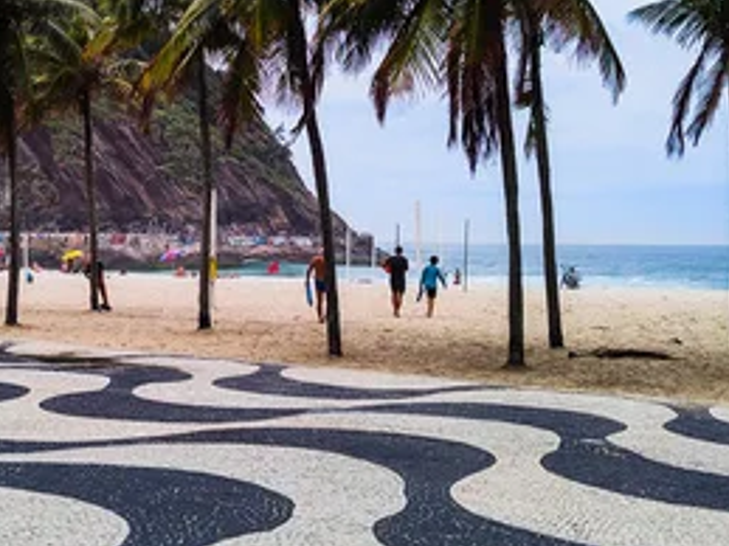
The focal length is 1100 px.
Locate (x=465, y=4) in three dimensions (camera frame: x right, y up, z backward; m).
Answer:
(1.51, 4.04, -16.57)

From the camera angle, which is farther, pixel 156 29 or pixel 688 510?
pixel 156 29

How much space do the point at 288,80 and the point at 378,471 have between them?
11.8 meters

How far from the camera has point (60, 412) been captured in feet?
36.7

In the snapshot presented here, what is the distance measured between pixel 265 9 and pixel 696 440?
9.69 meters

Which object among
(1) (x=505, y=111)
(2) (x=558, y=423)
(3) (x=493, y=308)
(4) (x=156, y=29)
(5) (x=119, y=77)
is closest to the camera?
(2) (x=558, y=423)

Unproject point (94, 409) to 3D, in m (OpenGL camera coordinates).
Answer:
(-2.83, -1.43, -11.48)

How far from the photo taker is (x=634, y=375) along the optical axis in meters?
16.7

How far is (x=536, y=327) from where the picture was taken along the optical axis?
84.3ft

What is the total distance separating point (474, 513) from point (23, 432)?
444 centimetres

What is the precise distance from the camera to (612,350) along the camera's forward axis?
65.0ft

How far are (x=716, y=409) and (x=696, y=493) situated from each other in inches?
198

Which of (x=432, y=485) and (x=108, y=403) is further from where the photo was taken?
(x=108, y=403)

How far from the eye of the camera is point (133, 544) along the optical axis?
635cm

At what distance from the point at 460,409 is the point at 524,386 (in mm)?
2766

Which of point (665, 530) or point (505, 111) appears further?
point (505, 111)

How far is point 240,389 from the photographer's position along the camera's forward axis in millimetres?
13582

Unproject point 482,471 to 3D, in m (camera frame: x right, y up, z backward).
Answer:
(0.86, -1.49, -8.95)

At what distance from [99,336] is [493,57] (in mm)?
9172

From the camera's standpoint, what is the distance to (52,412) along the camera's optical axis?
1114 centimetres

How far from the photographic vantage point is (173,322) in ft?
82.3

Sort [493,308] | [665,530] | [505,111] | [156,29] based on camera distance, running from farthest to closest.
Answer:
[493,308], [156,29], [505,111], [665,530]

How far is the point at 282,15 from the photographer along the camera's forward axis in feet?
58.2
